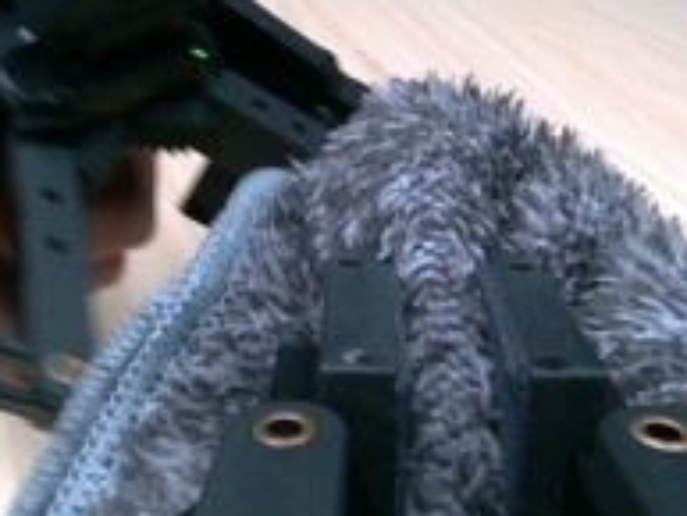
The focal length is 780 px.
(1) Judge whether the surface at (101, 65) lies more than 70mm away from the camera. (yes/no)
Solution: Yes
(2) i need the depth for the surface at (108, 72)
Reply in plain English.
Solution: 163mm or so.
(3) what's the real distance the surface at (83, 108) to the surface at (493, 1)
Reply in plain English.
Solution: It comes to 454mm.
(4) Which one is closer to the lens, the surface at (681, 115) or the surface at (493, 1), in this image? Reply in plain English.
Solution: The surface at (681, 115) sits closer.
(5) Would you say the surface at (83, 108) or the surface at (33, 339) is farther from the camera? Reply in plain English.
Solution: The farther one is the surface at (83, 108).
